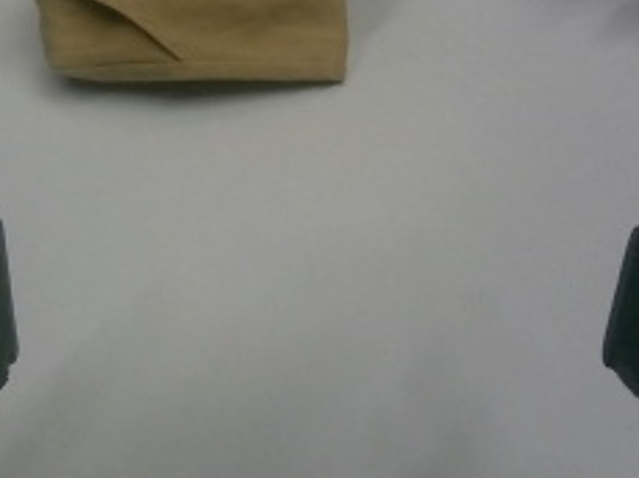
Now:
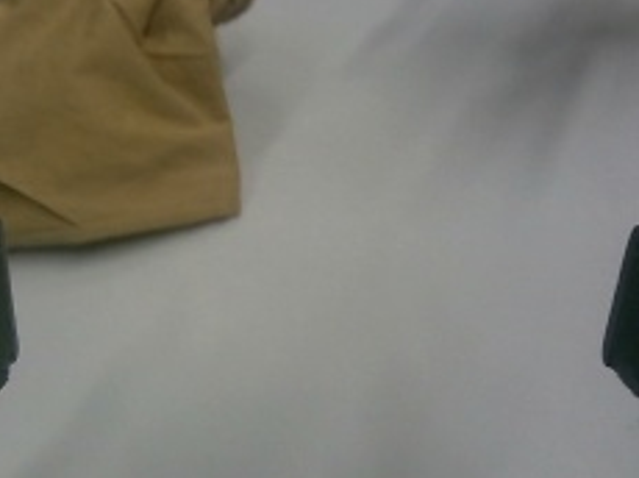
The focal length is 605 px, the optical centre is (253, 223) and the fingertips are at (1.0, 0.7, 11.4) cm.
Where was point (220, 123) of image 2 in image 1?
out of view
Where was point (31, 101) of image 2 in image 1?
out of view
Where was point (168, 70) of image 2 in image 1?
out of view
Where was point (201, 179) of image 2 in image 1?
[310, 39]
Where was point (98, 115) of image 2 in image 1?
out of view
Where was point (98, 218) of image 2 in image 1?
[204, 57]
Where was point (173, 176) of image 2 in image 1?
[283, 29]
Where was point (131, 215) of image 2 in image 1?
[238, 61]
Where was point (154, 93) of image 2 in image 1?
out of view
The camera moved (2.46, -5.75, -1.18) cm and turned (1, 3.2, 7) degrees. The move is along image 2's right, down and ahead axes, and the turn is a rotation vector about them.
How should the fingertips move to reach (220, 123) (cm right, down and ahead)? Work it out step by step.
Match in image 1: out of view, so can't triangulate
Depth: about 29.0 cm
Right of the camera = (x - centre x) * depth / focal length = (220 - 253) * 29.0 / 605 = -1.6 cm
Down from the camera = (y - centre y) * depth / focal length = (123 - 223) * 29.0 / 605 = -4.8 cm
Offset = (right, down, depth) - fingertips = (-1.6, -4.8, 29.0) - (1.0, 0.7, 11.4) = (-2.6, -5.5, 17.6) cm
Would closing now pinch that exact spot? no
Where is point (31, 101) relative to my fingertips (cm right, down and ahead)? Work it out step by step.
Match in image 1: out of view, so can't triangulate
Depth: about 25.8 cm
Right of the camera = (x - centre x) * depth / focal length = (31 - 253) * 25.8 / 605 = -9.5 cm
Down from the camera = (y - centre y) * depth / focal length = (101 - 223) * 25.8 / 605 = -5.2 cm
Offset = (right, down, depth) - fingertips = (-9.5, -5.2, 25.8) - (1.0, 0.7, 11.4) = (-10.5, -5.9, 14.4) cm
Would closing now pinch that exact spot? no
